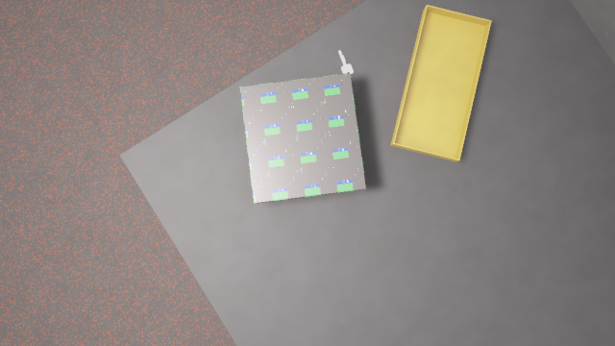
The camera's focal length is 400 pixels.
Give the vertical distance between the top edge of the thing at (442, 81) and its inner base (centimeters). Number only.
2.0

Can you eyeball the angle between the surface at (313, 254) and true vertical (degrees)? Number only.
90

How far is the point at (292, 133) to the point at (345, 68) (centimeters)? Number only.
18.4

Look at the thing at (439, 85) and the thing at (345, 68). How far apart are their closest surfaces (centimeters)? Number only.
10.4

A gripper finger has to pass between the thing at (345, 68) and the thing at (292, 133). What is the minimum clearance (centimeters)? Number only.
1.6

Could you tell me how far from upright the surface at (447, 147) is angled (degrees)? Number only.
90

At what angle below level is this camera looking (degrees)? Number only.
86

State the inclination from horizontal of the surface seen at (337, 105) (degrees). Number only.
0

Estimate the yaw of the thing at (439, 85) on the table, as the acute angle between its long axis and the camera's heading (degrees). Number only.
14

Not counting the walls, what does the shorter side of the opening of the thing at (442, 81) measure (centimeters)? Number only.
12.3

